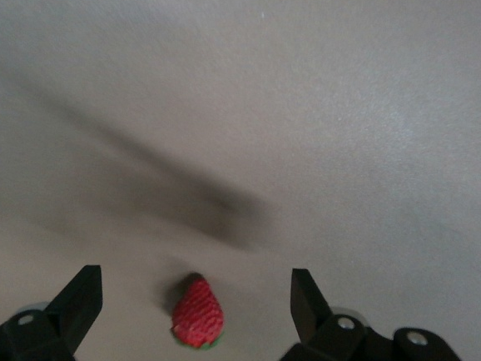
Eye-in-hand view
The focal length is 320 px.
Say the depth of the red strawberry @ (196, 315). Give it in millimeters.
The red strawberry @ (196, 315) sits about 179 mm away.
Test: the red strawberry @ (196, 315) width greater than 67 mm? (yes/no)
no
